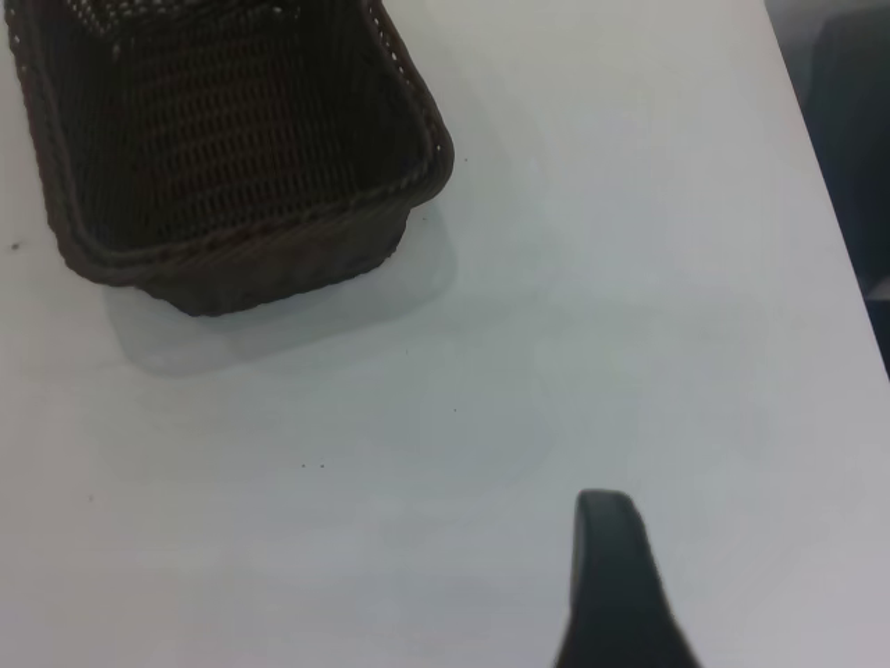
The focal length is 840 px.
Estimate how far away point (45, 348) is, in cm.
48.4
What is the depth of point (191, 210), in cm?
51.0
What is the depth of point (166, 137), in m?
0.536
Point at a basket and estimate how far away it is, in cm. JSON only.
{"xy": [430, 146], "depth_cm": 42.1}
